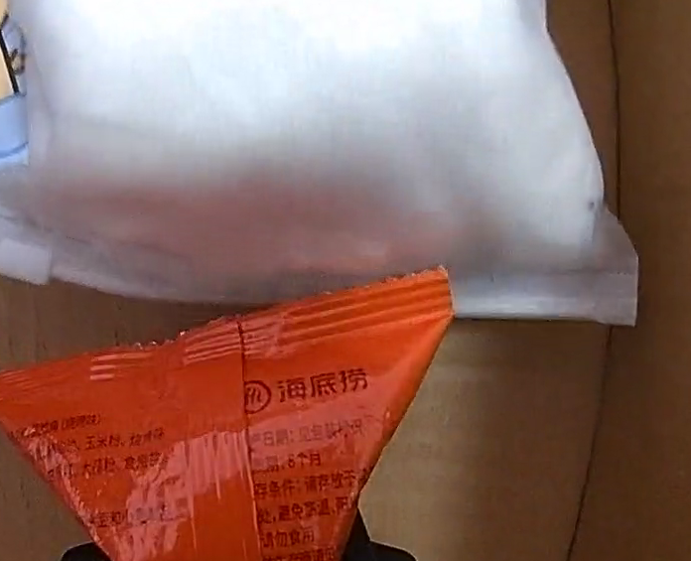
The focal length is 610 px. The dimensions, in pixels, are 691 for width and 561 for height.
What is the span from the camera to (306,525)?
8.7 cm

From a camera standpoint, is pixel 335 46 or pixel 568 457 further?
pixel 568 457

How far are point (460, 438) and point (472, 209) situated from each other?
0.07m

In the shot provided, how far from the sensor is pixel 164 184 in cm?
8.2

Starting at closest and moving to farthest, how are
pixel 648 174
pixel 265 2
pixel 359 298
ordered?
pixel 265 2 < pixel 359 298 < pixel 648 174

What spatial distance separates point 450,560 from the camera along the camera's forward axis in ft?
0.47

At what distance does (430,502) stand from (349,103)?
102 mm

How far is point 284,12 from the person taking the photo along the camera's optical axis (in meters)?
0.07

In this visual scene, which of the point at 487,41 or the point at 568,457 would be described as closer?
the point at 487,41

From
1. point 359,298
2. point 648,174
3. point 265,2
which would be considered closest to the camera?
point 265,2

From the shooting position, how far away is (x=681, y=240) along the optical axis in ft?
0.37

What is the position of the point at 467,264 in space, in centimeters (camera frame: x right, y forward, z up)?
(1.9, 9.4, 0.3)

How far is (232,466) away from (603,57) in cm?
12.0

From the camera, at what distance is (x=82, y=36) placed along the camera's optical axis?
2.82 inches

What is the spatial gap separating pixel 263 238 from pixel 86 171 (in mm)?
28

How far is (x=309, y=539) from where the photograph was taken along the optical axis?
0.09 metres

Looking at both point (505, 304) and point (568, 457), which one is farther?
point (568, 457)

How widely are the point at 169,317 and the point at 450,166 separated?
0.262 feet

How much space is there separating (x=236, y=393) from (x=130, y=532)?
27mm

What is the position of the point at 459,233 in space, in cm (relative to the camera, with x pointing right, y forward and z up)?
(1.7, 9.0, 0.7)

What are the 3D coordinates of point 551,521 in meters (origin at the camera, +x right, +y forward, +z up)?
(0.055, 0.142, -0.059)

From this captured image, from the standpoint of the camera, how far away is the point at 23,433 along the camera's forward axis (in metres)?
0.09

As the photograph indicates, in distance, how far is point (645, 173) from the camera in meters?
0.12
